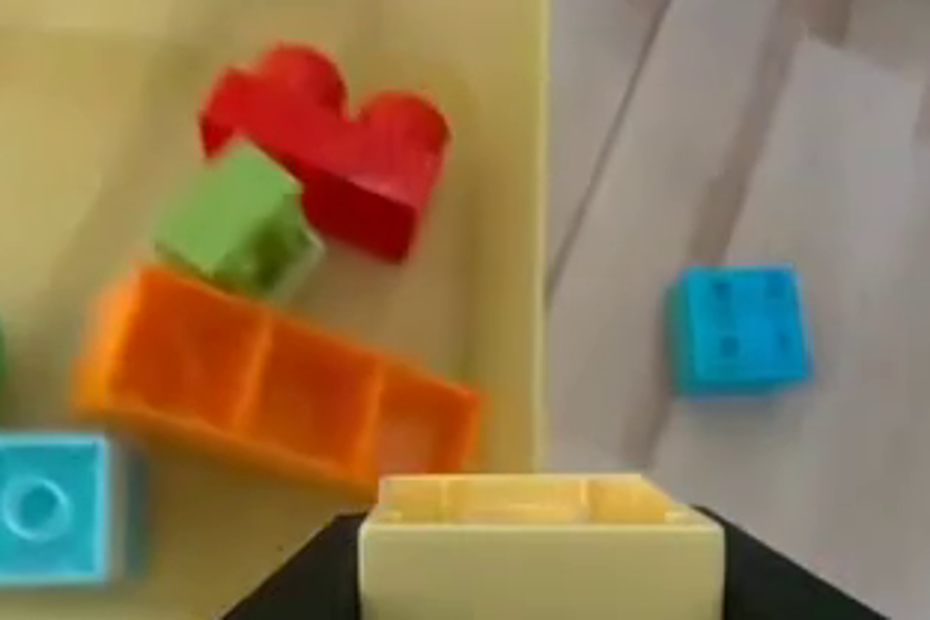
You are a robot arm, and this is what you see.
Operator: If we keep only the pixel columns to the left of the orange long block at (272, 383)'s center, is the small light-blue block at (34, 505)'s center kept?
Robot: yes
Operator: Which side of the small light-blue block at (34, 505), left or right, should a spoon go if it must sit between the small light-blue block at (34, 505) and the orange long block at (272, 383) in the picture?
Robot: right
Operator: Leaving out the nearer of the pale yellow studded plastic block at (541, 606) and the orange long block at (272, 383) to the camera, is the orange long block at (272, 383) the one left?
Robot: yes
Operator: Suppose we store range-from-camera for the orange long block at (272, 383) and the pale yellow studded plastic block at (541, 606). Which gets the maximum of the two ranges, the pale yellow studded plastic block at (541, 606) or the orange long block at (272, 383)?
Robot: the orange long block
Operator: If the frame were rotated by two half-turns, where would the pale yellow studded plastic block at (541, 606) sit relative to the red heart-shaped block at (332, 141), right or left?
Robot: right
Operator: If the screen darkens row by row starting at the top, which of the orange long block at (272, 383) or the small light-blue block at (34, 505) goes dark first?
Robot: the orange long block
